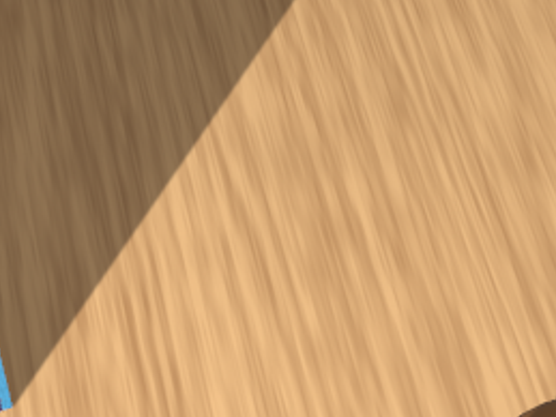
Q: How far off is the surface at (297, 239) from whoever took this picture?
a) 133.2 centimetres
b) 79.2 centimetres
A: b)
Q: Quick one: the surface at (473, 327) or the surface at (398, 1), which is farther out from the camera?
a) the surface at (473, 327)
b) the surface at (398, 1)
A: b)
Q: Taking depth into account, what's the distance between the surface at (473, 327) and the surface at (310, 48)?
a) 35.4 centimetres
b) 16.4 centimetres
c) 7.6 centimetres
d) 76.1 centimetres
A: b)
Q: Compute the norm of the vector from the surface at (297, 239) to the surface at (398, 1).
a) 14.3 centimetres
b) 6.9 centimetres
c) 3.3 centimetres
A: a)
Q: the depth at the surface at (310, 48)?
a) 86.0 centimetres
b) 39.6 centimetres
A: a)
